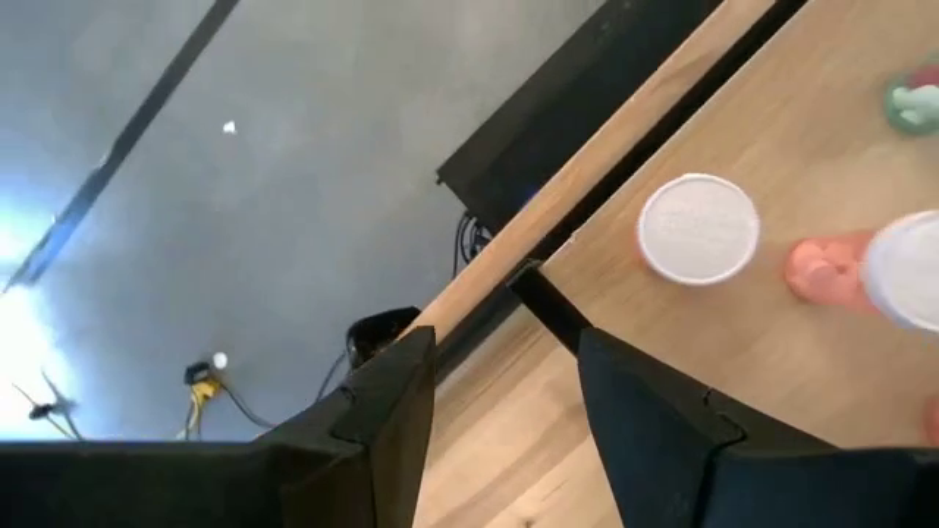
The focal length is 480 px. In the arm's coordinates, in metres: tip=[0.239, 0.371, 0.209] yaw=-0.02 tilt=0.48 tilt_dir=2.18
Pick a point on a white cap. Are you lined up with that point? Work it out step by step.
White cap: at (901, 258)
Where the gripper would land: (557, 325)
Error right in the picture ≈ 0.081 m
Error up in the picture ≈ 0.020 m
Picture right, in the arm's axes = (cos(yaw), sin(yaw)) = (cos(-0.02), sin(-0.02)) = (1.000, -0.020)
Picture up, in the arm's axes = (-sin(yaw), cos(yaw)) = (0.020, 1.000)
Move = error right × picture right + error up × picture up = 0.081 × (1.000, -0.020) + 0.020 × (0.020, 1.000) = (0.081, 0.018) m
Goal = tip + move = (0.239, 0.371) + (0.081, 0.018) = (0.320, 0.389) m
Length of the move = √(0.081² + 0.018²) = 0.083 m
Lined up (within 0.02 m)? 0.083 ≥ 0.02, so no
